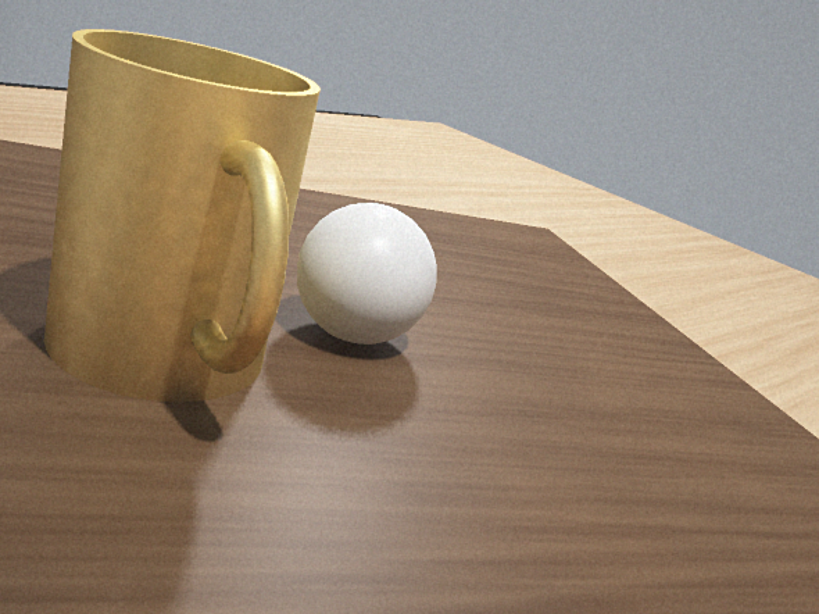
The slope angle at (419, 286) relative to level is 77 degrees.
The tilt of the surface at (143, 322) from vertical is 0 degrees.
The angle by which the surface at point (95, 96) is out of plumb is 0 degrees.
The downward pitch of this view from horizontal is 21 degrees.
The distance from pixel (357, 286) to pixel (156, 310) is 3 inches.
